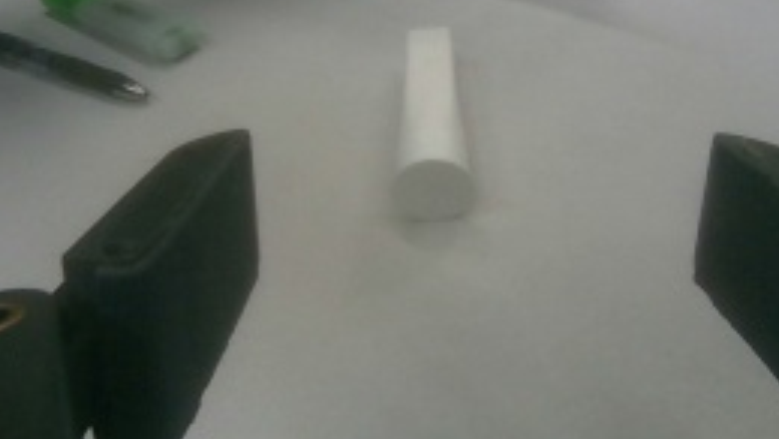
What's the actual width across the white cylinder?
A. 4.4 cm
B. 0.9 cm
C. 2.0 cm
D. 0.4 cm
C. 2.0 cm
